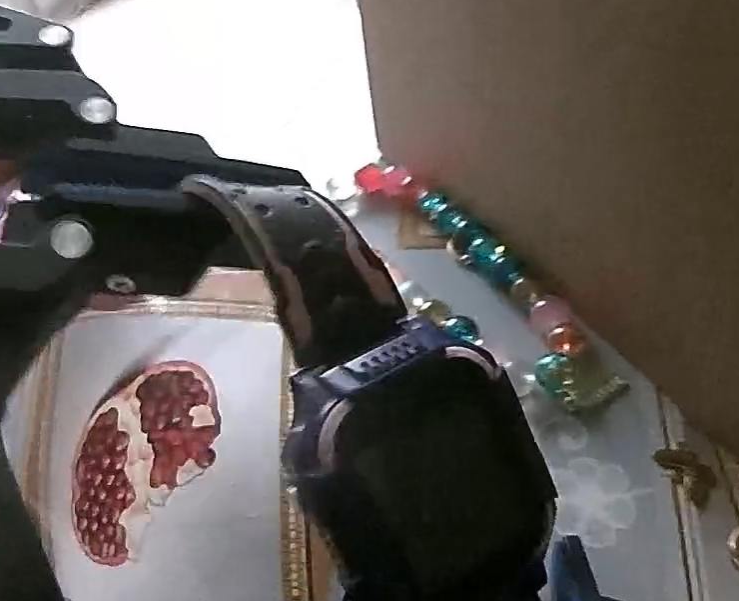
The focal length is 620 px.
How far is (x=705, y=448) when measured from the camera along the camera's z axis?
0.152 m

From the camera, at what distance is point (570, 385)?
0.166 meters

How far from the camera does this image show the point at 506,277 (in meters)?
0.190

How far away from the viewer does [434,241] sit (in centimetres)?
20.9

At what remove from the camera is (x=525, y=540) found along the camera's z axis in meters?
0.090

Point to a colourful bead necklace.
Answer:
(494, 274)

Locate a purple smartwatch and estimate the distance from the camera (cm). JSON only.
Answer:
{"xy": [429, 494], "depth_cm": 8.9}
